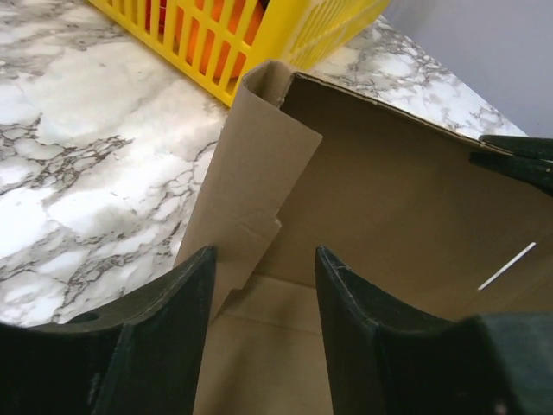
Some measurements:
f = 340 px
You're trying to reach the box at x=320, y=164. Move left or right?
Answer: Right.
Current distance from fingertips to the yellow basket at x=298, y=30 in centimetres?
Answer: 16.1 cm.
